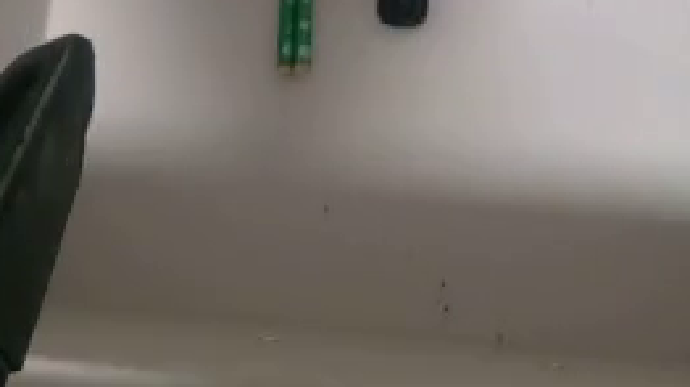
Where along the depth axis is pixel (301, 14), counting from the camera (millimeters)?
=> About 380 millimeters from the camera.
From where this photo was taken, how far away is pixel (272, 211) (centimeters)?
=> Depth: 37.5 centimeters.
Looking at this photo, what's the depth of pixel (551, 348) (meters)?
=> Pixel (551, 348) sits about 0.361 meters away.
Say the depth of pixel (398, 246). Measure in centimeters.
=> The depth is 37.1 centimeters.
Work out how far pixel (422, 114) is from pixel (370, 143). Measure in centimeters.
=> About 2.6 centimeters.
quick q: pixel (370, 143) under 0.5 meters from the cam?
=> Yes.
